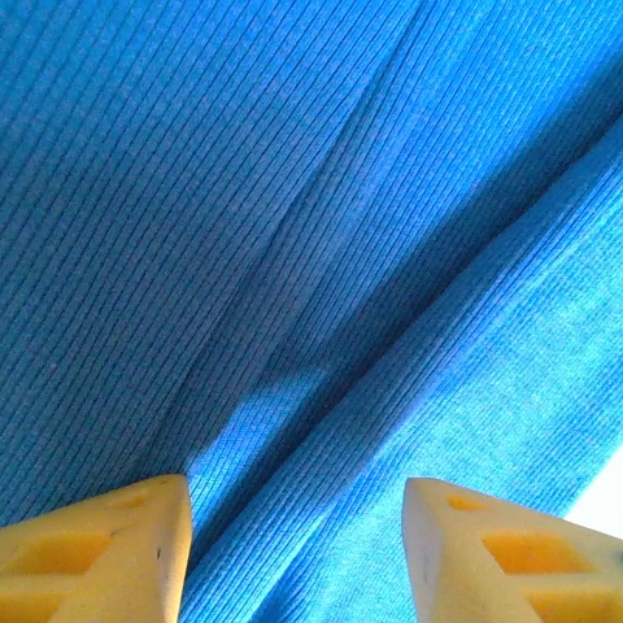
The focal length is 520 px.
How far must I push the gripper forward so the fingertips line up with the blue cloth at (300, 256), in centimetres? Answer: around 1.5 cm
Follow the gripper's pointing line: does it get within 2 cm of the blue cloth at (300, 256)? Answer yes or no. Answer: no
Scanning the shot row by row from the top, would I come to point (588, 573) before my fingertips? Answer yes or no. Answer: no
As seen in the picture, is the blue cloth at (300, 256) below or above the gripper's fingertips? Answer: above
